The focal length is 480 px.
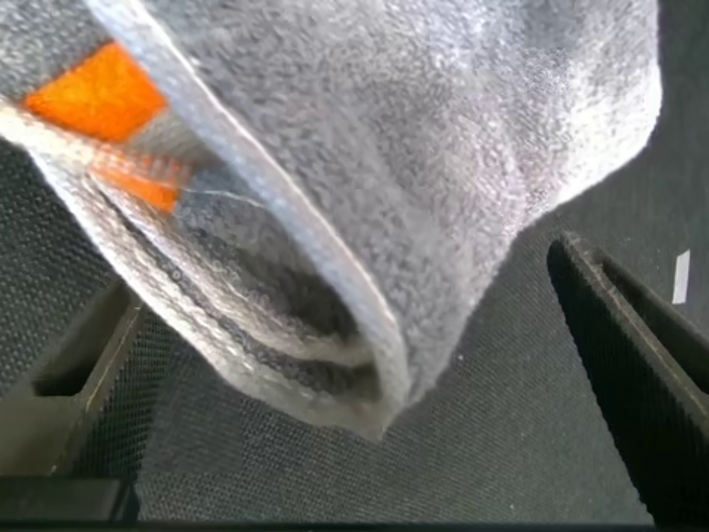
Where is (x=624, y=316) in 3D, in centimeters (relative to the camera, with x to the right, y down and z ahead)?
(5.0, 1.0, 9.2)

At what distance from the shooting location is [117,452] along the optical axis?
7.9 cm

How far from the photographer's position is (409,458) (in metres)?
0.185

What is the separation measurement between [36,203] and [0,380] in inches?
1.69

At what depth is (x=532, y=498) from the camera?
0.772 feet

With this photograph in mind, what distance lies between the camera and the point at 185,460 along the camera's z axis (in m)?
0.136

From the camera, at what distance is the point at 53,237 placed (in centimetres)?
10.7

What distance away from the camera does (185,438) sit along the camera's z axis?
0.440 feet

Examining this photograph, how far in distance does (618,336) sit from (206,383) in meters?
0.103

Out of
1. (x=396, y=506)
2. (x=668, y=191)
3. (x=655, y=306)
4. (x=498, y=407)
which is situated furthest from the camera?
(x=668, y=191)

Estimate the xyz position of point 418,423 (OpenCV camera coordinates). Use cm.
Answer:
(2.4, 6.0, 18.4)

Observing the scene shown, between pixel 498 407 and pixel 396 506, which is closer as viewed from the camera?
pixel 396 506

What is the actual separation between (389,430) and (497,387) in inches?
2.18

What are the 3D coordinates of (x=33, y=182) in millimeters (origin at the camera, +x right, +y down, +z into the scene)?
(-72, -19, 103)

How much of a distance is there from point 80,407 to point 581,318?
9.8 centimetres

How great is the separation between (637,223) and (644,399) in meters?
0.178

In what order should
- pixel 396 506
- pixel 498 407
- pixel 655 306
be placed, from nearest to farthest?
pixel 655 306 < pixel 396 506 < pixel 498 407

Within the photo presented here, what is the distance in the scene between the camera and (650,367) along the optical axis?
0.083m

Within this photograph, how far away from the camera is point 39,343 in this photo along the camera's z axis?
0.110 m

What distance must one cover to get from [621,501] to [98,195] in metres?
0.321

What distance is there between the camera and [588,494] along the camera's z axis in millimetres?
263

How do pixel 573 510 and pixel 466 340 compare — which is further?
pixel 573 510

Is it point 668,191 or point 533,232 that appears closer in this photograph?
point 533,232
